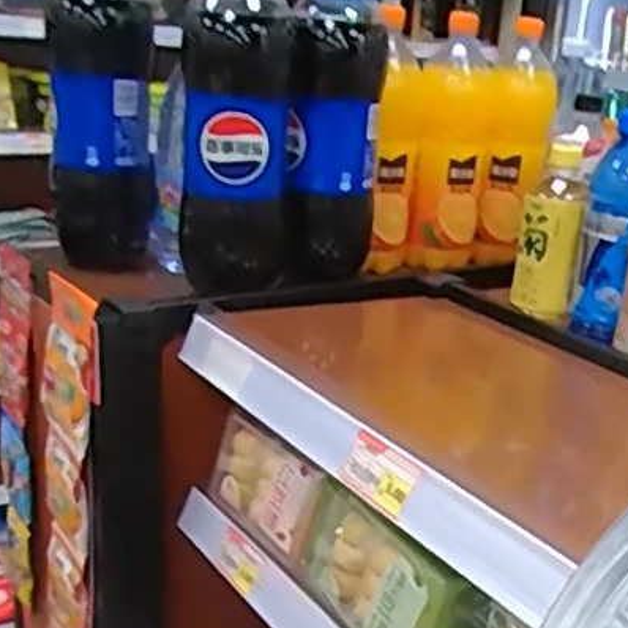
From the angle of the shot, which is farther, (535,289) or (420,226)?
(420,226)

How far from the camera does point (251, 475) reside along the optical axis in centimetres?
85.9

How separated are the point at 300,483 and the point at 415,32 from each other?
7.231ft

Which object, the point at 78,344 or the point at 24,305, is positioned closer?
the point at 78,344

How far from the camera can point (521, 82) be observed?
1.10 m

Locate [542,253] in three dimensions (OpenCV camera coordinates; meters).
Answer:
(0.217, -0.057, 0.910)

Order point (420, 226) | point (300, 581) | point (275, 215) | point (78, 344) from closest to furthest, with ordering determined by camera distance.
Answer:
point (300, 581) < point (78, 344) < point (275, 215) < point (420, 226)

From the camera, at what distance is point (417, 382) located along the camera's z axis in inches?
43.90

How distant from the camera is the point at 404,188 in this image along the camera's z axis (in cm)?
107.6

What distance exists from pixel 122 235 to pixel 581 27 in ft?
6.50

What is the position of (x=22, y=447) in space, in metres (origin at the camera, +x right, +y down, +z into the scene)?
(-0.308, 0.142, 1.023)

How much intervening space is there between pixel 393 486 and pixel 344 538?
0.462 feet

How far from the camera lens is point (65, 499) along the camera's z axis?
89.1cm

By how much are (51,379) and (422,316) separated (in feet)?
1.33

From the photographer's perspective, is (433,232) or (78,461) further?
(433,232)

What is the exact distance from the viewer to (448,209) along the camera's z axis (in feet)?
3.63

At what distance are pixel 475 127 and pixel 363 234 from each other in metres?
0.19

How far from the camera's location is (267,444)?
842 mm

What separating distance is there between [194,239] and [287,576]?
364mm

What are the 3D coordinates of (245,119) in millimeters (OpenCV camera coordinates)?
(-59, -169, 866)

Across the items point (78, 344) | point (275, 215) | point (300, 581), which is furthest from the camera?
point (275, 215)

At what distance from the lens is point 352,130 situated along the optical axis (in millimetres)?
960

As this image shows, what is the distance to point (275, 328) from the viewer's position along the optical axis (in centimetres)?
96.5
